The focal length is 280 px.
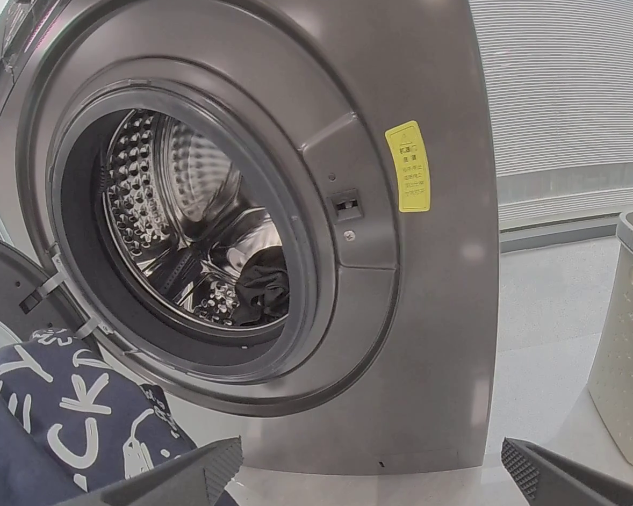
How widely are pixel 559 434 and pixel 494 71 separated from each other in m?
0.96

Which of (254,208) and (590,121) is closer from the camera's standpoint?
(254,208)

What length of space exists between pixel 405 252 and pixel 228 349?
0.28 meters

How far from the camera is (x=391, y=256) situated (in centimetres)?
19.4

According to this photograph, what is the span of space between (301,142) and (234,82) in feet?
0.20

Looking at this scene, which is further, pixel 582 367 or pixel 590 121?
pixel 590 121

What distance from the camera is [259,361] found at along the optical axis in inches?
11.56

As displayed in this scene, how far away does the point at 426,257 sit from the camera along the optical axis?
183 millimetres

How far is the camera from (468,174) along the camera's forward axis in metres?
0.15

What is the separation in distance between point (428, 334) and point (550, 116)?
967 mm

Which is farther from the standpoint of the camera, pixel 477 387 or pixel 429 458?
pixel 429 458

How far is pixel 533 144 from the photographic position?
74.2 centimetres

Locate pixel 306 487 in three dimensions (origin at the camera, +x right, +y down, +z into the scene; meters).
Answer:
(-0.037, 0.436, 0.415)

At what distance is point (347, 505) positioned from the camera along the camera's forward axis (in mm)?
357

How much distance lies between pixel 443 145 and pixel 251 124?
12.1 cm

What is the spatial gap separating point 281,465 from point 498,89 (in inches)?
44.87

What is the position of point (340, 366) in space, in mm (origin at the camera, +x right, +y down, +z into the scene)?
(22, 112, 262)

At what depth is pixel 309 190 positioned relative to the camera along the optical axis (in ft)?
0.63

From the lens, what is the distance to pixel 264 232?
552 mm

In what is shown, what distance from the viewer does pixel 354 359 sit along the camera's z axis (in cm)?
25.2

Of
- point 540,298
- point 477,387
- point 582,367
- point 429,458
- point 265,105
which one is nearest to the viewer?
point 265,105

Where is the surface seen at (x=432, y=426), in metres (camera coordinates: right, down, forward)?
(0.136, 0.208, 0.274)

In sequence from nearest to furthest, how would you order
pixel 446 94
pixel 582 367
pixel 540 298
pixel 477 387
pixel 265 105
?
pixel 446 94 → pixel 265 105 → pixel 477 387 → pixel 582 367 → pixel 540 298
